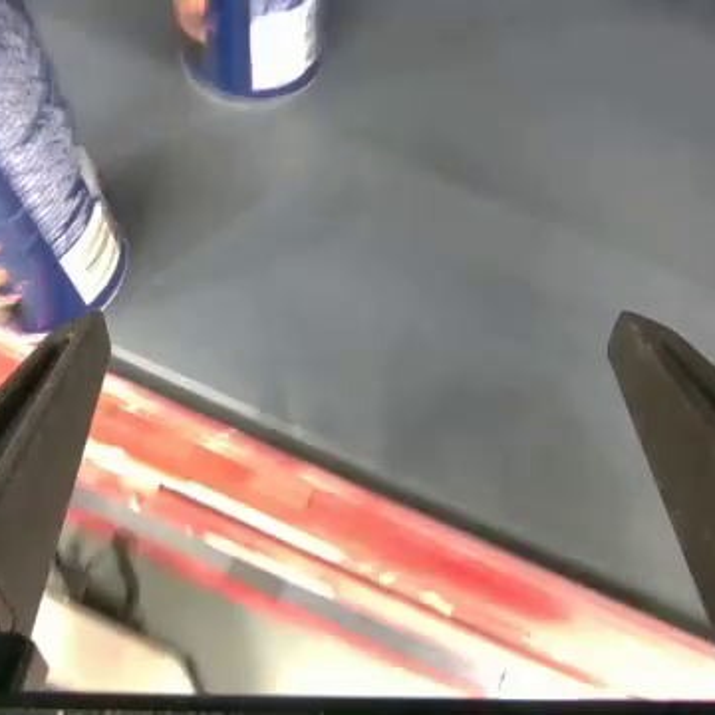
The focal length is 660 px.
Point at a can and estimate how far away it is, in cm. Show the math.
Location: (253, 48)
Edges: (185, 49), (318, 49)
Size in the image = 318 - 185 = 133 px
Real size ≈ 6.1 cm
Depth = focal length × real size / size in the image = 660 × 6.1 / 133 = 30.3 cm
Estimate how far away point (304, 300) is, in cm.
27.6
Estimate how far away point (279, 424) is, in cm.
25.2
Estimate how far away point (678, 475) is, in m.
0.11
